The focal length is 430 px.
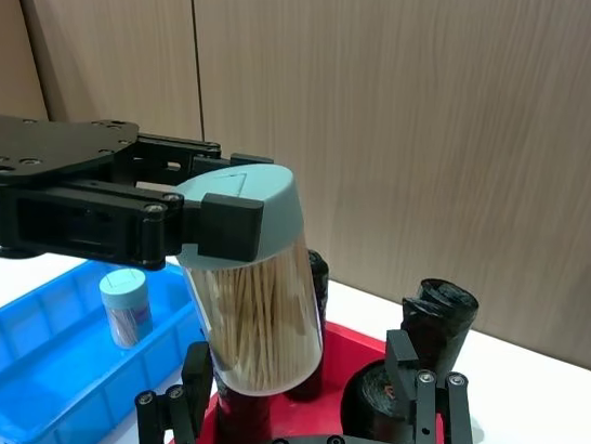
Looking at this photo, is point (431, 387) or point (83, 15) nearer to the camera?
point (431, 387)

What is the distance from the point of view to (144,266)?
0.132 meters

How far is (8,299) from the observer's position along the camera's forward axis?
1.901 feet

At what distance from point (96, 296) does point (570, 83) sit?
22.75 inches

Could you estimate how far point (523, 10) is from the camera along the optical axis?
389mm

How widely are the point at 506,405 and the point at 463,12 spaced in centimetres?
40.1

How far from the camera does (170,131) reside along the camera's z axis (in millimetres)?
692

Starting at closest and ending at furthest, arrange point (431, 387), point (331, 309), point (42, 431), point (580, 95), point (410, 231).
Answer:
point (431, 387) → point (42, 431) → point (580, 95) → point (410, 231) → point (331, 309)

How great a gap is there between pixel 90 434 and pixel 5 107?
0.663 metres

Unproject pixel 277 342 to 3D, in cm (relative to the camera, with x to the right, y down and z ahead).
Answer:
(-0.7, 4.5, 16.1)

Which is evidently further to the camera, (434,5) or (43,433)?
(434,5)

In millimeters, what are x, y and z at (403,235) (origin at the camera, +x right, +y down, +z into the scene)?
(137, 17, 547)

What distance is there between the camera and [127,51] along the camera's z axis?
672 millimetres

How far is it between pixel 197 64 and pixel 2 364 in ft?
1.473

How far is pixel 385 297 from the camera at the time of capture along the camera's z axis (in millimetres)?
599

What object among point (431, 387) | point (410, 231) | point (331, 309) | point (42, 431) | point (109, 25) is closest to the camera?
point (431, 387)

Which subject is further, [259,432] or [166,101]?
[166,101]

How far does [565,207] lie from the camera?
43.6 cm

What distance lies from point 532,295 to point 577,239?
84 mm

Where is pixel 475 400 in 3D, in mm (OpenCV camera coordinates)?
(189, 187, 451)

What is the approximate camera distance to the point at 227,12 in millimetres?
552

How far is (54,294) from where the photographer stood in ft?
1.609

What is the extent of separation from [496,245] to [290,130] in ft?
0.958
